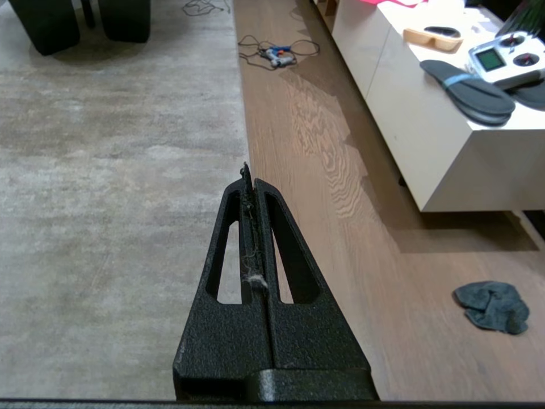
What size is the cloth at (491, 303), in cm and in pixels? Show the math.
Actual size: about 12.1 cm
Edges: (486, 328), (496, 282)
Size in pixels = sqrt((496 - 486)^2 + (328 - 282)^2) = 47 px
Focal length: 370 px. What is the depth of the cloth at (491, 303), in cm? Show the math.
Depth = focal length * actual size / size in pixels = 370 * 12.1 / 47 = 95.3 cm
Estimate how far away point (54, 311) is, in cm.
95.2
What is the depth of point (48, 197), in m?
1.201
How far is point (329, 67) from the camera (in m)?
1.791
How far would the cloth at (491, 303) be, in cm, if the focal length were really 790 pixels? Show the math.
Depth = focal length * actual size / size in pixels = 790 * 12.1 / 47 = 203.4 cm
